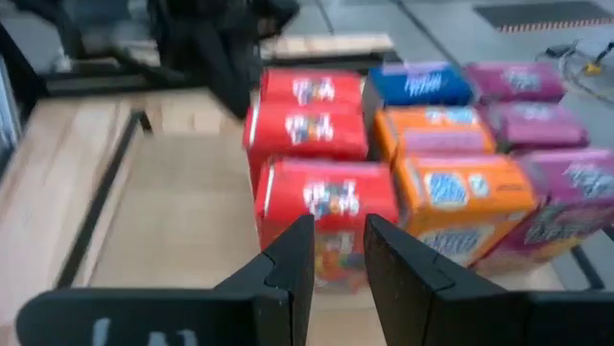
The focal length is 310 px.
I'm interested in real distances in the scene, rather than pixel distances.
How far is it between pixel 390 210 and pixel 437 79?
0.438 feet

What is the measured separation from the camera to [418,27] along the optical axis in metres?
2.87

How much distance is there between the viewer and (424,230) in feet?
0.60

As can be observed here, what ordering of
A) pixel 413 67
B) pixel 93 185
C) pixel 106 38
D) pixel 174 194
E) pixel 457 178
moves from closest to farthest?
pixel 457 178
pixel 106 38
pixel 413 67
pixel 174 194
pixel 93 185

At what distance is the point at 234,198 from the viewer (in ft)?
0.99

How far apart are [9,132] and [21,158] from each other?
0.05 m

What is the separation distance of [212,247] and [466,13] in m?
3.75

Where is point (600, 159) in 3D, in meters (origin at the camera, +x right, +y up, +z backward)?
(0.187, 0.010, -0.199)

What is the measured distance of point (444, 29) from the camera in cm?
289.0

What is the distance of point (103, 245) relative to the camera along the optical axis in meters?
0.26

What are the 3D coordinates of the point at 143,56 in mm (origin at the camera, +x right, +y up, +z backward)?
(-358, 255, -662)

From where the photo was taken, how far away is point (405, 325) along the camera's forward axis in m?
0.07

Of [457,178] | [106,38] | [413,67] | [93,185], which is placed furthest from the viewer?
[93,185]

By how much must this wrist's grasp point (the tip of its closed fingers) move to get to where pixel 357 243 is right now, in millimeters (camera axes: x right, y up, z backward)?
(16, -20, -68)

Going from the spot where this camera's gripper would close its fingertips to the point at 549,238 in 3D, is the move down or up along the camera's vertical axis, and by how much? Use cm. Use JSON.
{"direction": "down", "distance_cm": 2.7}

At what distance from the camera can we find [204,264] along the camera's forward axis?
0.26 meters

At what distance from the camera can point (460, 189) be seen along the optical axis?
0.566ft

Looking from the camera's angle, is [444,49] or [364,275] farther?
[444,49]

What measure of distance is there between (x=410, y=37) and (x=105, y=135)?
9.008ft

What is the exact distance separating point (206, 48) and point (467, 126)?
0.640 ft

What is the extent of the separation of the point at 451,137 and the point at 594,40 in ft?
13.23

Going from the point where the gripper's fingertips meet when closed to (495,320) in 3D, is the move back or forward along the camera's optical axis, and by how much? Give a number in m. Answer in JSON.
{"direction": "back", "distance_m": 0.068}

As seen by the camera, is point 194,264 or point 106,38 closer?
point 106,38

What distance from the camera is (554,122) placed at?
22.0 centimetres

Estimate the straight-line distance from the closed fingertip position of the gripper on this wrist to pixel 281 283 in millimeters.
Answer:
51

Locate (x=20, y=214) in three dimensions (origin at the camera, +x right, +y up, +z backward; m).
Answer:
(-0.420, -0.058, -0.446)
